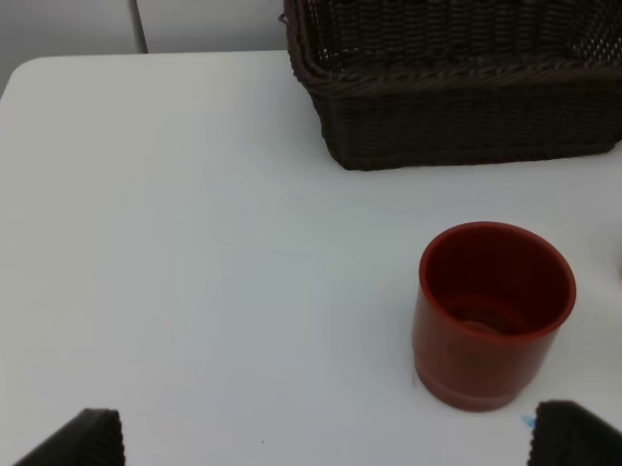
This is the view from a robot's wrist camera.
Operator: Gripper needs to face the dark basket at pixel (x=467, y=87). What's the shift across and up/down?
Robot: 11 centimeters to the right / 1 centimeter up
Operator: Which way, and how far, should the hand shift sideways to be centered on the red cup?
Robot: 12 centimeters to the right
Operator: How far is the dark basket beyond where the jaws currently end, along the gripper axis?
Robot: 39 centimeters
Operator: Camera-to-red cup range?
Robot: 44 centimeters
